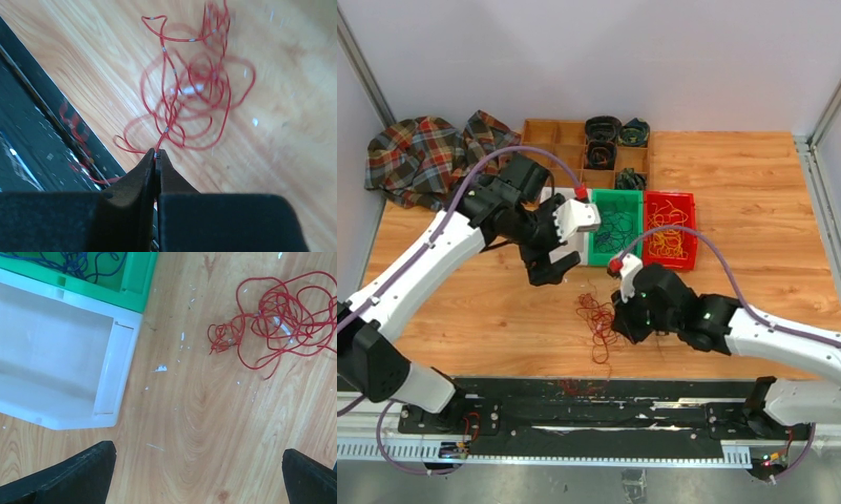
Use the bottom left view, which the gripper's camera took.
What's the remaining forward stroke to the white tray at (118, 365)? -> 5.4 in
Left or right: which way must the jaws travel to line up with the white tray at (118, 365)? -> left
